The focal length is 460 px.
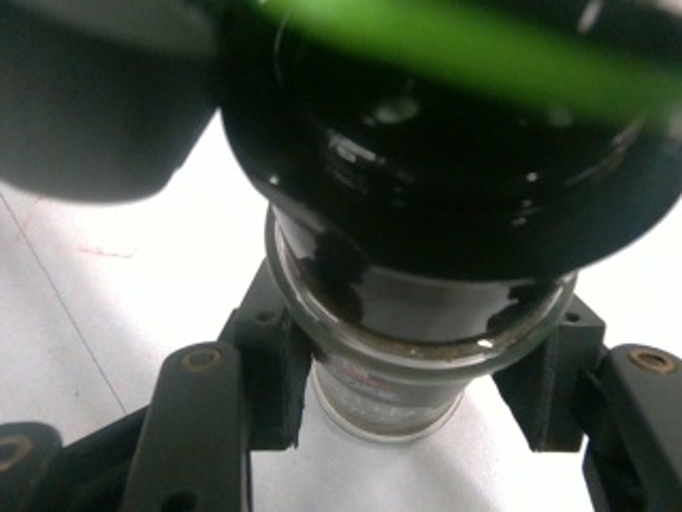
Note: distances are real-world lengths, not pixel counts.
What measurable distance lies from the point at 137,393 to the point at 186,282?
1.36 inches

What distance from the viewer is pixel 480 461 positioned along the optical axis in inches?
4.56

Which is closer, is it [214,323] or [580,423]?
[580,423]

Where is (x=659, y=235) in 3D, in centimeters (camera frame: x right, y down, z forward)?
(10.4, -0.7, 14.7)

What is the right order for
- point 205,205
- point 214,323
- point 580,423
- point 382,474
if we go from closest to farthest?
point 580,423 < point 382,474 < point 214,323 < point 205,205

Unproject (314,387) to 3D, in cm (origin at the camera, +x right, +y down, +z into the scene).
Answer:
(-0.6, 3.2, 11.3)

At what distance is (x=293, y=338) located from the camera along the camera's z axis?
78mm

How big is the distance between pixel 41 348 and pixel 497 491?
0.131 meters

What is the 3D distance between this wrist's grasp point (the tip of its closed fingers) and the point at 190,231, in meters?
0.075

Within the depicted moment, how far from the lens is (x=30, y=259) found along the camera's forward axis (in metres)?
0.149

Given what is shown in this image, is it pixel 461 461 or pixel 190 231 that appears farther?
pixel 190 231

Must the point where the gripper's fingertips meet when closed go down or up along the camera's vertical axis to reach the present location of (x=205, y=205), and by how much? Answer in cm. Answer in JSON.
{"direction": "up", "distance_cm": 2.5}

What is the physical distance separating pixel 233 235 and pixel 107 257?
0.040 m

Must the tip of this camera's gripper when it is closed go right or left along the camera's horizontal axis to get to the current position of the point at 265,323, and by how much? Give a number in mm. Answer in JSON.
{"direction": "left", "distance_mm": 24}

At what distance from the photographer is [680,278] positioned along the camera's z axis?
0.139 m

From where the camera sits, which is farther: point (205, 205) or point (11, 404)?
point (205, 205)

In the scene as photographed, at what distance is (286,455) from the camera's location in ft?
0.388

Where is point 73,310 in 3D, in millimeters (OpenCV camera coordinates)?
(-80, 16, 140)

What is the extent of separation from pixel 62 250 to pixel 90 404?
53mm

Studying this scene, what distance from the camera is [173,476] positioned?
0.157ft

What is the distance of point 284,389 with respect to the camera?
7.5 centimetres

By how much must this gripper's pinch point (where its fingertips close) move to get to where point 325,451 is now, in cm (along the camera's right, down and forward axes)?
(-1.6, 4.2, 0.6)

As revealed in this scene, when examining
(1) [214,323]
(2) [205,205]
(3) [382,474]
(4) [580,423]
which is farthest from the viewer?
(2) [205,205]

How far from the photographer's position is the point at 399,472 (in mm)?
115

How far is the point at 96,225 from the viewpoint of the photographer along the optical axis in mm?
154

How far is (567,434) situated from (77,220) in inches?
6.08

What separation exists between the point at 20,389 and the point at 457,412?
120 mm
